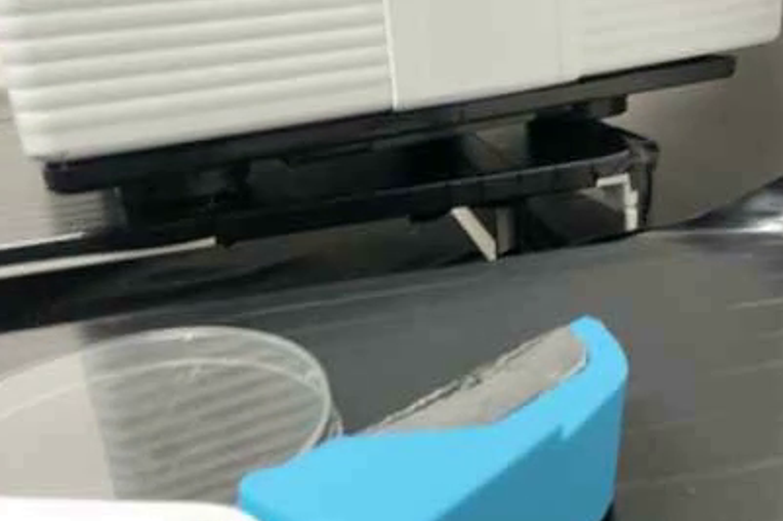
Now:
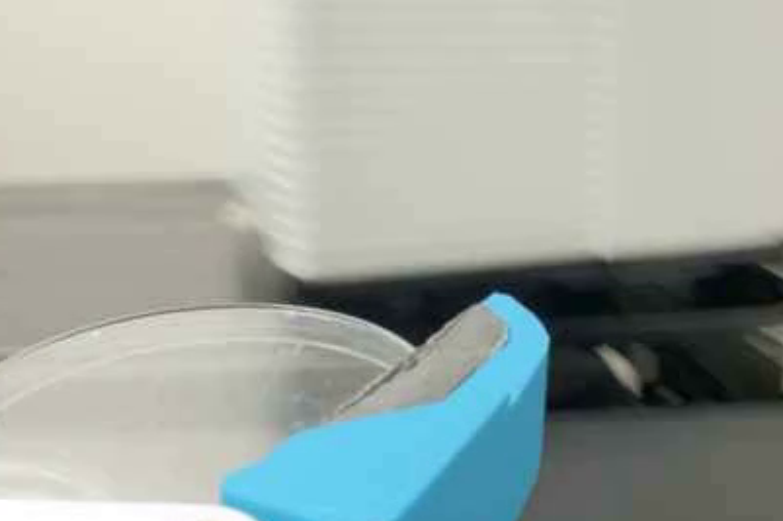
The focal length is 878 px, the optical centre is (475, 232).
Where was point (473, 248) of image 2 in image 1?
[250, 111]
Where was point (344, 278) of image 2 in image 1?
[101, 152]
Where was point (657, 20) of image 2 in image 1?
out of view
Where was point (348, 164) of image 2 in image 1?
[82, 23]
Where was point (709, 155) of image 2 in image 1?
out of view
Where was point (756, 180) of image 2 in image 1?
[554, 11]
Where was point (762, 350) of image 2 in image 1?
[587, 197]
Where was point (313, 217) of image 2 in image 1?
[50, 88]
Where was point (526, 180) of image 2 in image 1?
[299, 28]
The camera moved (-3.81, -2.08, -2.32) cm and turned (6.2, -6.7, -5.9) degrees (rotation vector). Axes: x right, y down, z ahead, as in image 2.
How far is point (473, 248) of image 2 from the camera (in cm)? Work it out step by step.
Match in image 1: (250, 111)
Lens distortion: small
With the camera's turn undone = (250, 111) rotated by (-6.2, 6.7, 5.9) degrees = (367, 192)
Parallax in x = 367 - 473 = -106 px
Pixels from centre = 367 - 475 = -108 px
Depth = (focal length * move right - pixels from centre * move ahead) / parallax = (878 * (-3.81) - (-108) * (-2.32)) / (-106) = (-3345.18 - 250.56) / (-106) = -3595.74 / (-106) = 33.9 cm
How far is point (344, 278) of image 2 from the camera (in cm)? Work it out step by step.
Match in image 1: (101, 152)
Lens distortion: small
With the camera's turn undone = (101, 152) rotated by (-6.2, 6.7, 5.9) degrees = (224, 217)
Parallax in x = 224 - 344 = -120 px
Pixels from centre = 224 - 475 = -251 px
Depth = (focal length * move right - pixels from centre * move ahead) / parallax = (878 * (-3.81) - (-251) * (-2.32)) / (-120) = (-3345.18 - 582.32) / (-120) = -3927.5 / (-120) = 32.7 cm
